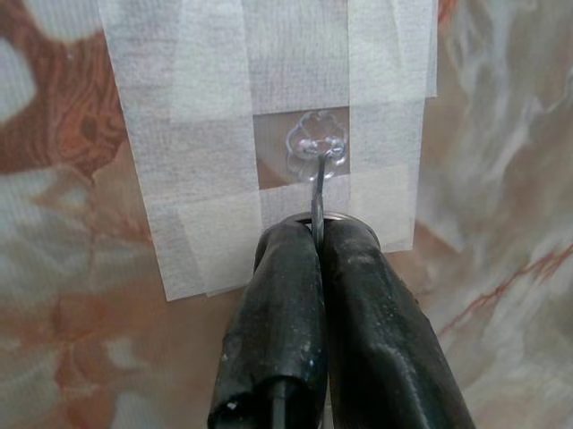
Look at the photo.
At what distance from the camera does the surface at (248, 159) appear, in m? 0.106 meters
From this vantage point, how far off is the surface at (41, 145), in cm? 8.4 centimeters
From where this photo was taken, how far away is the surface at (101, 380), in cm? 11.0 centimeters
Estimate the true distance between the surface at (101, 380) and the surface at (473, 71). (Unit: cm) 16.3 centimeters
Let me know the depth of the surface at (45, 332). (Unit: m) 0.098 meters
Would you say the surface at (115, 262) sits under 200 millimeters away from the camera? Yep
